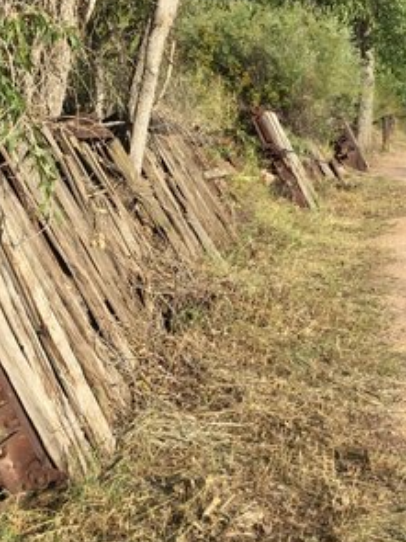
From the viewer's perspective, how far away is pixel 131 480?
4.24 meters

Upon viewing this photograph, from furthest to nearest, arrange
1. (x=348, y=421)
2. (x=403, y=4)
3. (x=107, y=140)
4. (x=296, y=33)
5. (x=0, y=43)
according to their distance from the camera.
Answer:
(x=403, y=4), (x=296, y=33), (x=107, y=140), (x=348, y=421), (x=0, y=43)

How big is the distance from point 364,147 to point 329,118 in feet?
26.2

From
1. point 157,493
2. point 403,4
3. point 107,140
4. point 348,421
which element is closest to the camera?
point 157,493

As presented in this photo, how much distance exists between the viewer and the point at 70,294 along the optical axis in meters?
4.93

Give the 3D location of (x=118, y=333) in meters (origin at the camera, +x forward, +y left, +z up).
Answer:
(5.33, 0.45, -0.33)

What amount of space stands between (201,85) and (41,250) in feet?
28.9

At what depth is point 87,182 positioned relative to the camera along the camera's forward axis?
20.1ft

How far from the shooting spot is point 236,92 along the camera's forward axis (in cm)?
1419

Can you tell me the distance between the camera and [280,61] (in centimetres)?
1439

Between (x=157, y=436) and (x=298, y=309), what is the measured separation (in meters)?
2.69

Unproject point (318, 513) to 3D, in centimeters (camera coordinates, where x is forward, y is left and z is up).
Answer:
(417, -48, -101)

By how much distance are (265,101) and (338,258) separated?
5.47 metres

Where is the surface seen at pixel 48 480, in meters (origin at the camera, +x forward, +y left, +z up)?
(4.07, 0.63, -0.85)

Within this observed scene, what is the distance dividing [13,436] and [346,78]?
13.4m

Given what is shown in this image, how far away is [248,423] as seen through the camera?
5001 mm

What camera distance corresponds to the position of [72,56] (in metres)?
6.35

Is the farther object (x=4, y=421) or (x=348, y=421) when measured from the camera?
(x=348, y=421)

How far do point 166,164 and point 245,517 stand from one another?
465 cm

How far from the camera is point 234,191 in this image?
11115 mm

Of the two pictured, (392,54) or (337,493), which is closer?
(337,493)

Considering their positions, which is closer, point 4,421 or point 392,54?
point 4,421

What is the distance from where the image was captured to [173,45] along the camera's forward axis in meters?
8.54
